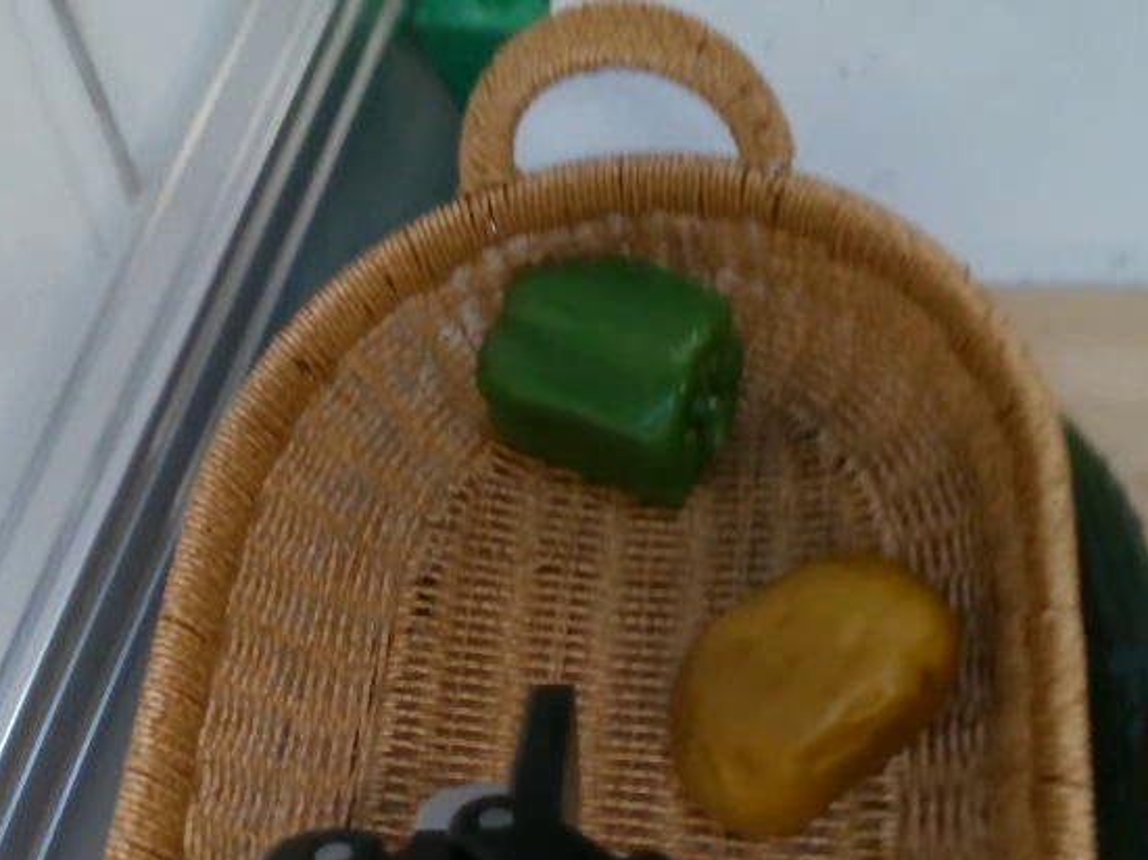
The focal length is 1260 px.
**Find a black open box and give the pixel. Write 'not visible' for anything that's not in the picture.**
not visible

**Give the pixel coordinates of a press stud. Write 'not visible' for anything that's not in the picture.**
not visible

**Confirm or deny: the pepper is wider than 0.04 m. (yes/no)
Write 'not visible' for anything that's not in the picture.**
Yes.

